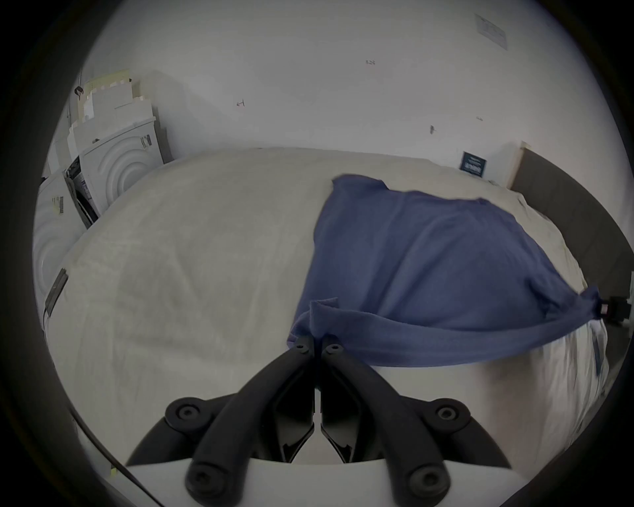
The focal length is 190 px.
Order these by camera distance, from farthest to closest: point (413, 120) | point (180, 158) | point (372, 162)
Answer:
1. point (180, 158)
2. point (413, 120)
3. point (372, 162)

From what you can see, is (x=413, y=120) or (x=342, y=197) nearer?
(x=342, y=197)

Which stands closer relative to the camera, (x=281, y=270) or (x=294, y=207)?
(x=281, y=270)

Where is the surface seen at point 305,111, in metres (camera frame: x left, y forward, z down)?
(0.057, 0.726, -0.686)

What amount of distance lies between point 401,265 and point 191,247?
13.10 inches

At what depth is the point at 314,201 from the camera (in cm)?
37.3

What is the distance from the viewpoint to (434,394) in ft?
0.435

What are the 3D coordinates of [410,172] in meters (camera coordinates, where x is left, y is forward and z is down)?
(-0.329, 0.571, -0.290)

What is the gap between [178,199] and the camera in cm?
40.7

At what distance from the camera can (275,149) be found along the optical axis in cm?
76.8

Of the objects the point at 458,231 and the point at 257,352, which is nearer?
the point at 257,352

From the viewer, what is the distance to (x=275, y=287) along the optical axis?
22.7 cm

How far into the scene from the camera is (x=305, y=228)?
308 millimetres

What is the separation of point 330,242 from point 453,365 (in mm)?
231

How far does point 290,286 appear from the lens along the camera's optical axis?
0.229m

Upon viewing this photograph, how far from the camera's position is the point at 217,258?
0.259 metres

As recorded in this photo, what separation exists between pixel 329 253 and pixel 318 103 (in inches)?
32.73

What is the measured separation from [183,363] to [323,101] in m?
1.005

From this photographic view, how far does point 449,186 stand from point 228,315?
0.706 meters

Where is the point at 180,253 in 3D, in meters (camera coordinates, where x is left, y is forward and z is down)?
(0.233, 0.264, -0.001)

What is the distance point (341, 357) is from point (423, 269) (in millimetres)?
204

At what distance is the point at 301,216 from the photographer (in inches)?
13.08

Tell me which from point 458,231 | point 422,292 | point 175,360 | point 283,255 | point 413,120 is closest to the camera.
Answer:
point 175,360
